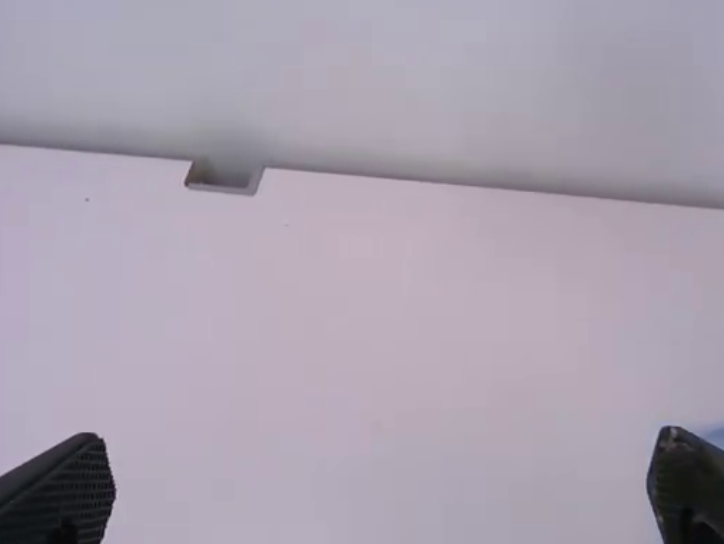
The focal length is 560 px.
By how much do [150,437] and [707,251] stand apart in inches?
16.64

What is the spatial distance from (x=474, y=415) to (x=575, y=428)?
0.211ft

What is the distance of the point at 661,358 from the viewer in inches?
14.83

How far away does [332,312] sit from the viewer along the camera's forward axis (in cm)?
41.0

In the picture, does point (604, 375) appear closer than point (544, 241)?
Yes

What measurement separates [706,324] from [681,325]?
0.057ft

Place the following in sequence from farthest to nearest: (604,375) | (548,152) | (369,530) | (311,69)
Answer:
(548,152) → (311,69) → (604,375) → (369,530)

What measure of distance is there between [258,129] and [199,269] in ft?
0.43

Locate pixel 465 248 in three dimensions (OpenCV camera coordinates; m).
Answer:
(0.081, -0.018, 0.433)

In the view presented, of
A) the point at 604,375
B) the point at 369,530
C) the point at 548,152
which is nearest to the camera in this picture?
the point at 369,530

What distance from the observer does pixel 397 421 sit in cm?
36.6

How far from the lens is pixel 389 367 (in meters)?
0.39

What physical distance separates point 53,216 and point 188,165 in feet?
0.39

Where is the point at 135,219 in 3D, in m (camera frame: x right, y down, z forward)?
(-0.187, -0.043, 0.466)

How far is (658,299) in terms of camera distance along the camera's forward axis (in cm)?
40.1

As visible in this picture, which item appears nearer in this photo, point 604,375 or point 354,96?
point 604,375

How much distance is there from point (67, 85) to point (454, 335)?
0.38m

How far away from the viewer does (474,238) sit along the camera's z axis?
0.44 meters

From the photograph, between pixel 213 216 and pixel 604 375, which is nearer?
pixel 604 375

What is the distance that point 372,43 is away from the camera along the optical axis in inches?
15.17

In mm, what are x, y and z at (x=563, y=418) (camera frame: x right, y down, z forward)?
(130, 94, 360)

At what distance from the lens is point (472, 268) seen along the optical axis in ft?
1.39

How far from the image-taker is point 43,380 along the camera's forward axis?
0.40m
